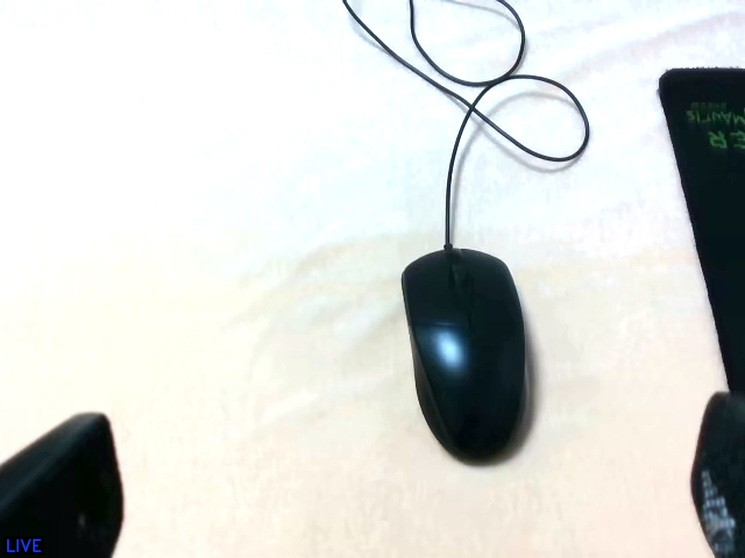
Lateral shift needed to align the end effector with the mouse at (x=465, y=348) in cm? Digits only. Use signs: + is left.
-3.9
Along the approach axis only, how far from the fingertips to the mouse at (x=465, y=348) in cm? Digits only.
19.4
